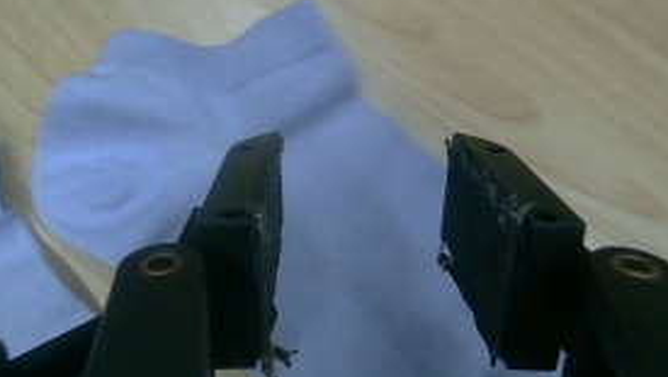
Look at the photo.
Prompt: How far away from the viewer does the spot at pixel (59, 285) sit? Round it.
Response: 0.14 meters

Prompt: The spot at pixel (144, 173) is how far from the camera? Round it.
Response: 0.15 meters

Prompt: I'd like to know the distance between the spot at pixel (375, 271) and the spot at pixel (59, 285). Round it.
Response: 0.09 meters

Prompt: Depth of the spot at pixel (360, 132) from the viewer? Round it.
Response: 0.17 meters

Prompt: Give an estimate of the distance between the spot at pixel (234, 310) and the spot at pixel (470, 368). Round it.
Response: 0.10 meters

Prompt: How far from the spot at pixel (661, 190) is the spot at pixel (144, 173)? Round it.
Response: 0.16 meters

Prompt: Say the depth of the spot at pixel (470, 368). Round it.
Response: 0.15 meters

